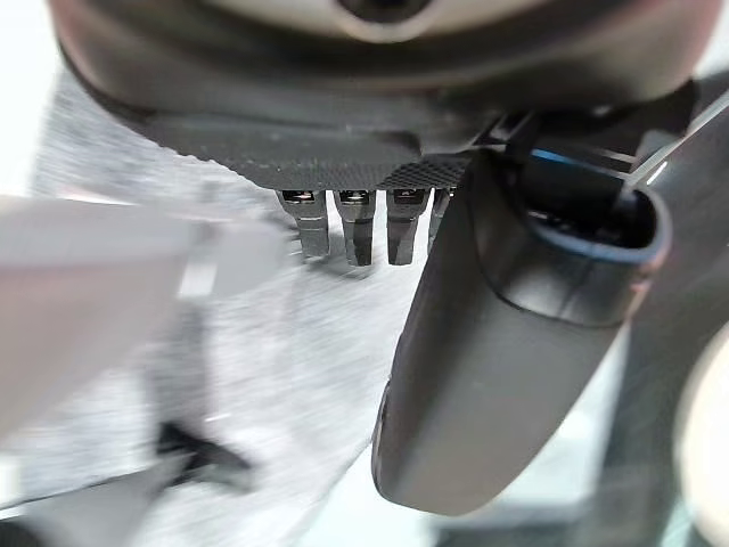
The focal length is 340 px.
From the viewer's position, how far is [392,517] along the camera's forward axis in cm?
63.1

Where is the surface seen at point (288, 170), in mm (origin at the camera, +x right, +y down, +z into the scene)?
(-24, -31, 91)

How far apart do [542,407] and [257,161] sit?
72 mm

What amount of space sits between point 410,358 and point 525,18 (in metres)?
0.06

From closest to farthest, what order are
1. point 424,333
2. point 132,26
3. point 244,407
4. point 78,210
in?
point 132,26 → point 424,333 → point 78,210 → point 244,407

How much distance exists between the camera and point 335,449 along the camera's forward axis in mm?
603

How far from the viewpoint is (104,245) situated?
20.6cm

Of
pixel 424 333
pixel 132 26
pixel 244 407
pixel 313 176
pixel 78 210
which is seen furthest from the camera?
pixel 244 407

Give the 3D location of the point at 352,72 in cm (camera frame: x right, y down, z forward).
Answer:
(-0.4, -2.9, 4.6)

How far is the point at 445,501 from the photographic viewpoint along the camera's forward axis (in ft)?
0.30

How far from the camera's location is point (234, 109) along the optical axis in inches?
2.04

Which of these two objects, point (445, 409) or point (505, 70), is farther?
point (445, 409)

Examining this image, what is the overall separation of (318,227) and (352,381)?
0.46 metres

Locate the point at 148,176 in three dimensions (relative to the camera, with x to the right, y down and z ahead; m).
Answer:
(-0.347, -0.170, 0.520)

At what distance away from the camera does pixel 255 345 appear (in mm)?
563

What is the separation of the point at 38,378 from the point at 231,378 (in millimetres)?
395

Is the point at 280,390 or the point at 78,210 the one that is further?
the point at 280,390

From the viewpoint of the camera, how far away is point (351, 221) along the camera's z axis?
6.69 inches

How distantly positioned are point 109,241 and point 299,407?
1.447 feet

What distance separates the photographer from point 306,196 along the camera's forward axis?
0.446ft

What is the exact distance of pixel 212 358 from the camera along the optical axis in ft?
1.84

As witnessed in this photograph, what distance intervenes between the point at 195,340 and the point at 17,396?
0.39 meters

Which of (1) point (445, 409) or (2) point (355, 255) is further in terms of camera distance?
(2) point (355, 255)
